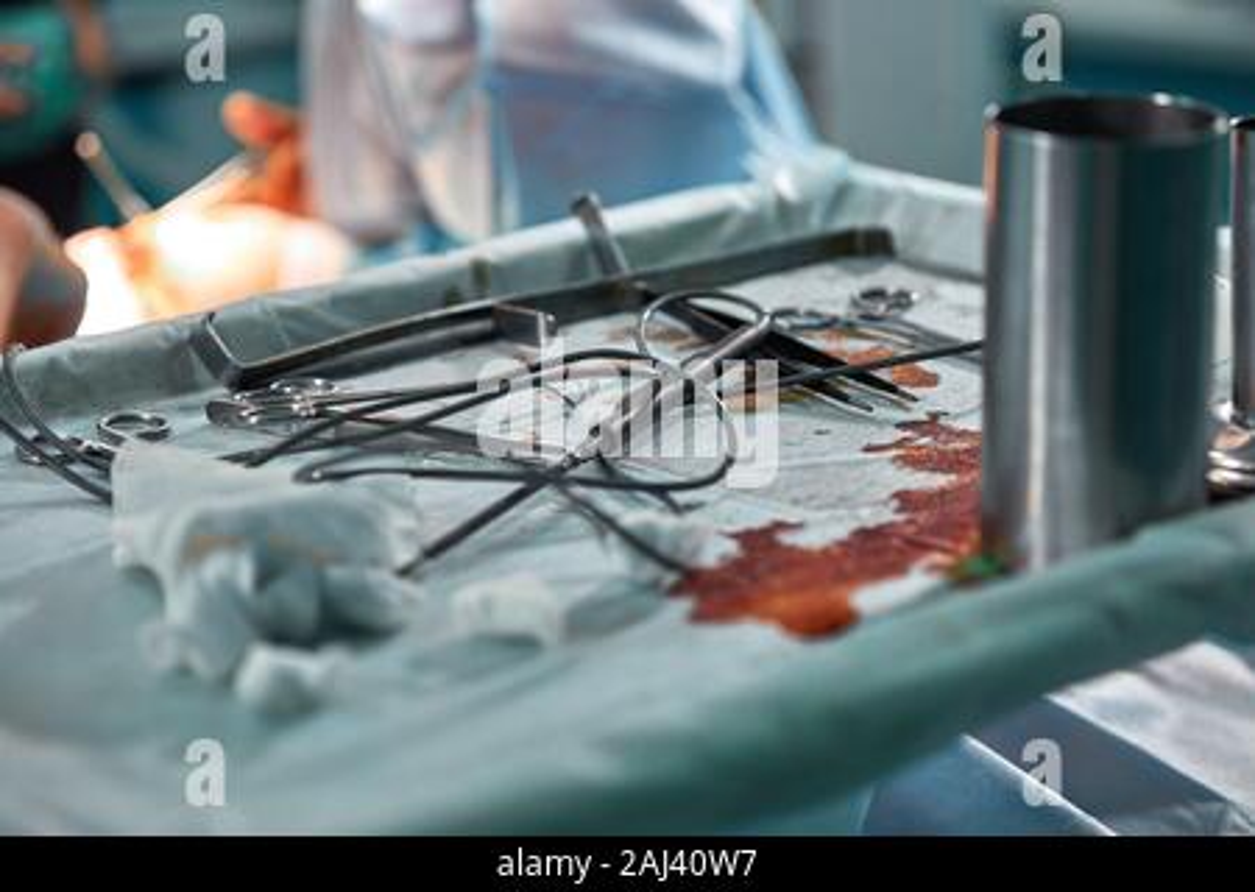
What is the length of the surgical instrument at pixel 545,302 at its widest or tallest, whichever is longer? Round it.
=> Around 0.25m.
What is the length of the stainless steel cup at pixel 1100,319 at its widest or tallest, whichever is longer? Round it.
=> Around 0.13m.
Hey, which is nearer the camera, the surgical instrument at pixel 545,302 or the stainless steel cup at pixel 1100,319?
=> The stainless steel cup.
Looking at the picture, what's the actual width of the stainless steel cup at pixel 1100,319? Round it.
=> Around 0.06m.
